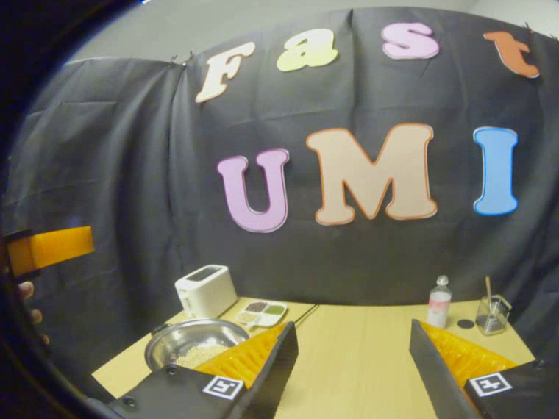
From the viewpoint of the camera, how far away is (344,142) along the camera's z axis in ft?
2.145

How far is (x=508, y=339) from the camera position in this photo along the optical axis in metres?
0.302

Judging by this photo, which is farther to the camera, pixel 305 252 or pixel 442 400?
pixel 305 252

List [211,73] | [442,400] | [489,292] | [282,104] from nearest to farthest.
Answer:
[442,400] → [489,292] → [282,104] → [211,73]

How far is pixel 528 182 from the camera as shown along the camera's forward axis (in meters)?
0.408

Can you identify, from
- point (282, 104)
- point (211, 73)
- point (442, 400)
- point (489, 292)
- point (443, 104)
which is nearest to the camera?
point (442, 400)

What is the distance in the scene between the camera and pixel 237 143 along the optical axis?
2.648 feet

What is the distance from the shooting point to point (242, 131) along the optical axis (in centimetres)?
79.5

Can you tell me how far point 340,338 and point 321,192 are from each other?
49.6 cm

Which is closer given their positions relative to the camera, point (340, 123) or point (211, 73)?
point (340, 123)

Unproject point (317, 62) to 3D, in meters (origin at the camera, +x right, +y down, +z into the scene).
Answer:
(0.079, -0.576, 0.667)

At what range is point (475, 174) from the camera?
500mm

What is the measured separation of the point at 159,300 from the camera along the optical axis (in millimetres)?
860

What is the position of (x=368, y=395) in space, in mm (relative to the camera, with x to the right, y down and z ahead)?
(142, 435, 318)

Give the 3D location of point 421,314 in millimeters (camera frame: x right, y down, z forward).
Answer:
(433, 387, 578)

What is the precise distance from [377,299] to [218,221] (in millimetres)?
658

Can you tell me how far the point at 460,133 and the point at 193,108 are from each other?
3.233 ft

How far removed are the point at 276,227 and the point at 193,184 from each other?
404 mm

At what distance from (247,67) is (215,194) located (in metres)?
0.562

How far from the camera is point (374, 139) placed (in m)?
0.618

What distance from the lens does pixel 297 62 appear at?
0.694 metres

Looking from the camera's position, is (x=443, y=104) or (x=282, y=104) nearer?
(x=443, y=104)

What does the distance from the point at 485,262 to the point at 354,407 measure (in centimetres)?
63.4
